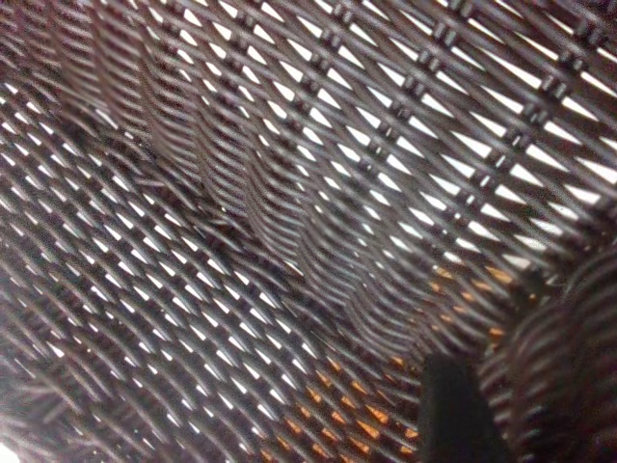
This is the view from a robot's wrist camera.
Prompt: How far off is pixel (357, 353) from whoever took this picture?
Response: Roughly 18.5 cm.

